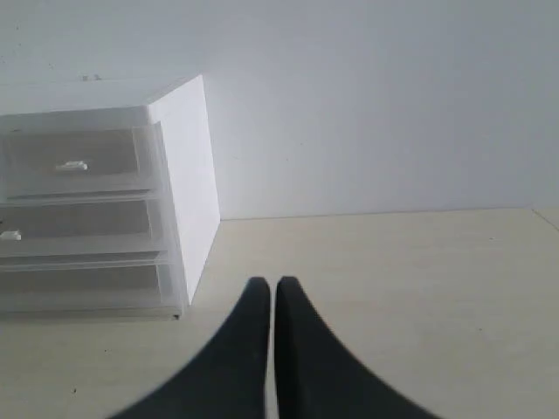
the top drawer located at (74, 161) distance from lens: 43 centimetres.
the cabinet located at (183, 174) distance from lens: 49 centimetres.
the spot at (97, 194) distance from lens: 44 centimetres.
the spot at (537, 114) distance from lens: 62 centimetres.
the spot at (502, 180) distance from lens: 66 centimetres.
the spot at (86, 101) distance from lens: 44 centimetres.
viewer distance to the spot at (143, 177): 43 centimetres.
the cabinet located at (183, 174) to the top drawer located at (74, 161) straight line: 11 centimetres.
